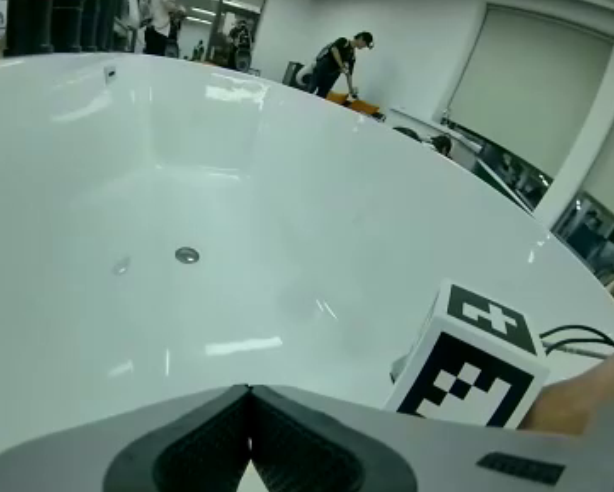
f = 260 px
Which of the point at (233,351) and the point at (140,327) is the camera farther from? Reply in plain English. -> Comparing the point at (233,351) with the point at (140,327), the object at greater depth is the point at (233,351).
Say the depth of the point at (330,259). Reply in plain English. -> Looking through the camera, the point at (330,259) is about 0.711 m away.
Check whether the distance from the camera to the point at (301,373) is below 1 m. True or false? -> true
Distance of the point at (223,339) relative to the point at (310,453)? Reply in plain English. -> Between the point at (310,453) and the point at (223,339), the distance is 0.461 m.
Between the point at (398,62) and the point at (233,351), how far is it? Reply in plain English. -> The Euclidean distance from the point at (233,351) to the point at (398,62) measures 4.256 m.
in the picture how much farther away the point at (398,62) is than the point at (310,453)
Reply in plain English. -> The front-to-back separation from the point at (310,453) back to the point at (398,62) is 3.230 m.
Give the 3D distance separating the point at (330,259) and the point at (140,327). Reply in plain English. -> Straight-line distance, the point at (330,259) to the point at (140,327): 0.499 m.
